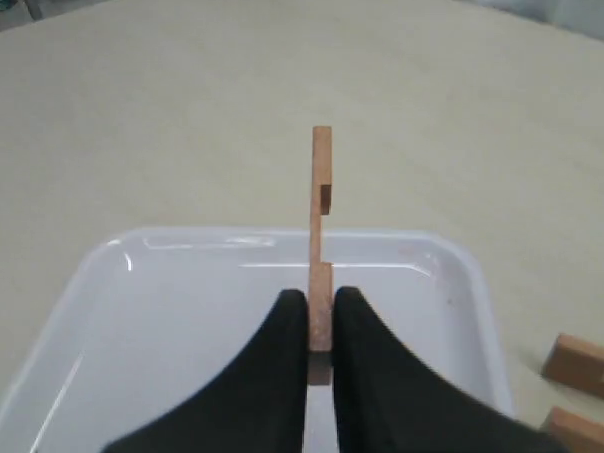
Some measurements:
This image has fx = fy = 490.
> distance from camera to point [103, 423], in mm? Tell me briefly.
In camera coordinates, point [103, 423] has a depth of 198 mm.
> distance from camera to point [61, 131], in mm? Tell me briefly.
In camera coordinates, point [61, 131] has a depth of 364 mm.
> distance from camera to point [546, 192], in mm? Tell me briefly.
In camera coordinates, point [546, 192] has a depth of 281 mm.
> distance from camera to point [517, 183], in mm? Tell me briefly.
In camera coordinates, point [517, 183] has a depth of 289 mm.
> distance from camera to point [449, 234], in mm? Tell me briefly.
In camera coordinates, point [449, 234] has a depth of 262 mm.
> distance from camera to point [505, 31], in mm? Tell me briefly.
In camera coordinates, point [505, 31] has a depth of 448 mm.
